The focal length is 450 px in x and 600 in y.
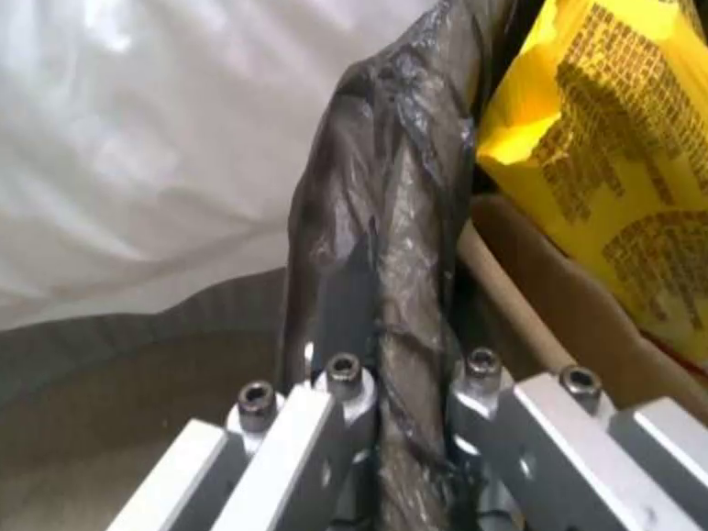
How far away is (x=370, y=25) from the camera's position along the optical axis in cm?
26.9

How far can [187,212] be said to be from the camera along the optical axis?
1.036 ft

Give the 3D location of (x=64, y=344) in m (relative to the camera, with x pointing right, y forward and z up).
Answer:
(-0.408, 0.629, -0.083)

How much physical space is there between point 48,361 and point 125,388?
0.114 m

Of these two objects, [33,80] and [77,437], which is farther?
[77,437]

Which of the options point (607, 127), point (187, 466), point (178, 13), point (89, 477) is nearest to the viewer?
point (187, 466)

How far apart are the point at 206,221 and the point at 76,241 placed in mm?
97

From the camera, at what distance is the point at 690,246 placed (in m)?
0.123

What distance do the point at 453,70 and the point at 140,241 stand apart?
27.2cm

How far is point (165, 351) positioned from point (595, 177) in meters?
0.663

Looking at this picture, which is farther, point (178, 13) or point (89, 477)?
point (89, 477)

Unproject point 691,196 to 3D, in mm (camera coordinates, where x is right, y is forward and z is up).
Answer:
(86, 114, 13)

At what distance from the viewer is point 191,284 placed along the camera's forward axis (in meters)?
0.371

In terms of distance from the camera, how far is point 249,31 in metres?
0.261

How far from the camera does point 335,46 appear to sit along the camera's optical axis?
0.270 m

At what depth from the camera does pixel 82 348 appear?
63.5 centimetres

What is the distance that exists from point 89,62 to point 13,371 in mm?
537

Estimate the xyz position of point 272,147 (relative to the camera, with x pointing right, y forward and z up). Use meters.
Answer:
(-0.054, 0.297, 0.059)

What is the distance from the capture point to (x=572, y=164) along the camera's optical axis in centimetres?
12.4

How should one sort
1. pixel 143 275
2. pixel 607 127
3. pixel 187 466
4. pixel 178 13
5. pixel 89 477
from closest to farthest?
pixel 187 466, pixel 607 127, pixel 178 13, pixel 143 275, pixel 89 477

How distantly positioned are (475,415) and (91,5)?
0.268 m

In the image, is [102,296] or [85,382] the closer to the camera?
[102,296]

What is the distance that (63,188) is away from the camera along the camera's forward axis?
0.302m
